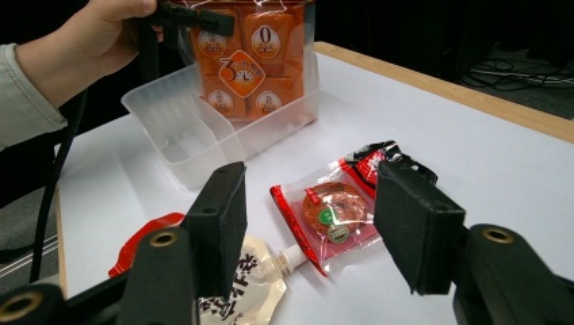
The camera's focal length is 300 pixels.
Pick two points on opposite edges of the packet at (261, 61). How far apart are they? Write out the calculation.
Physical span ≈ 18.1 cm
Endpoints: (186, 61), (316, 61)
Span in pixels = 316 − 186 = 130 px
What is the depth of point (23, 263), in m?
1.185
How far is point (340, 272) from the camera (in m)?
0.253
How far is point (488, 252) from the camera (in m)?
0.059
